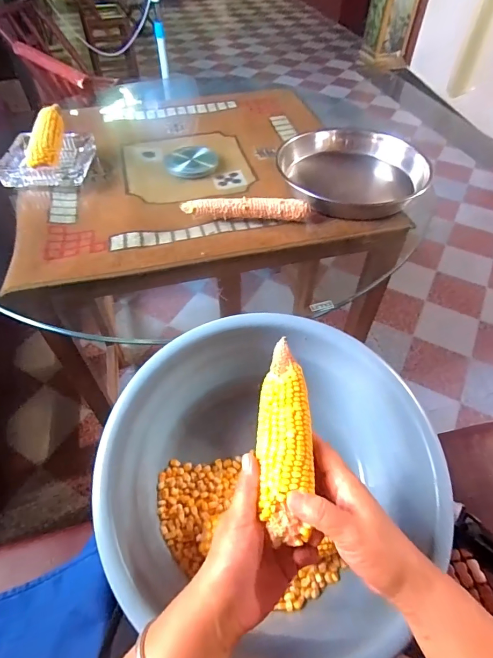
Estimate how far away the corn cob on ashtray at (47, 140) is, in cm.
71.5
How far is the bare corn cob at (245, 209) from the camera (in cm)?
64.4
